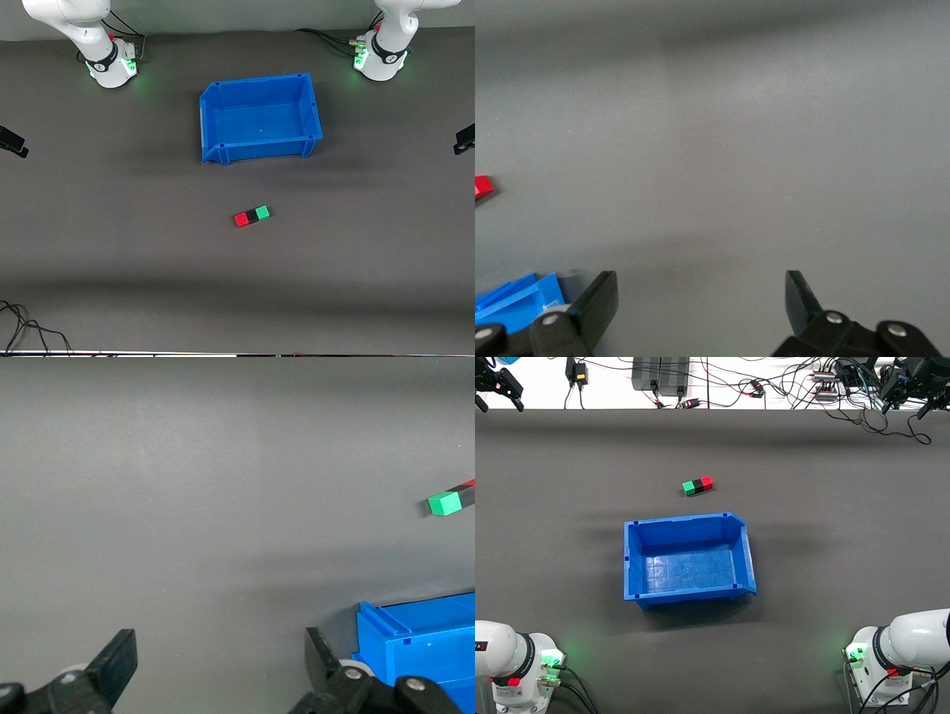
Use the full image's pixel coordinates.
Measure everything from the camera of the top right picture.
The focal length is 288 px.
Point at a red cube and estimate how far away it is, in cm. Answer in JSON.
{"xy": [482, 187], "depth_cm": 56.7}
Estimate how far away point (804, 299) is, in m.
0.118
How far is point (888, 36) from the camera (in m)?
0.522
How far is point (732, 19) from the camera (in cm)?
52.8
